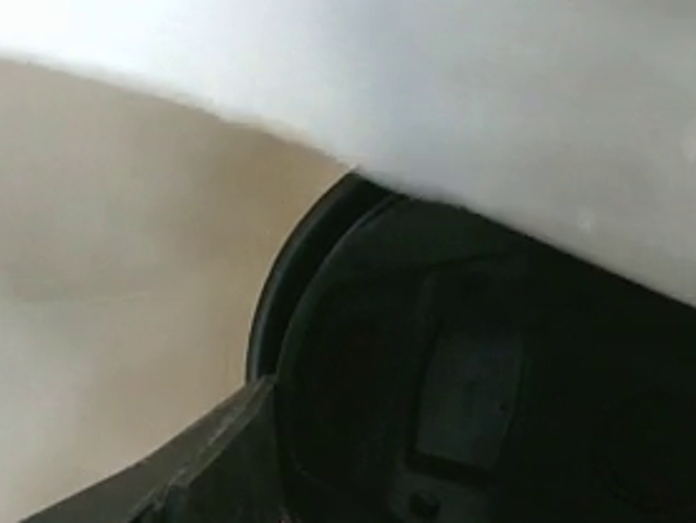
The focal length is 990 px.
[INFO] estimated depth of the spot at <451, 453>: 0.14 meters
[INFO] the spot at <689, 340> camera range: 0.13 meters
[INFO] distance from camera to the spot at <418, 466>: 0.14 meters
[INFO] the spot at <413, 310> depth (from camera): 0.14 meters
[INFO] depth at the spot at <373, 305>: 0.14 meters
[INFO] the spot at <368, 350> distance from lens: 0.14 meters
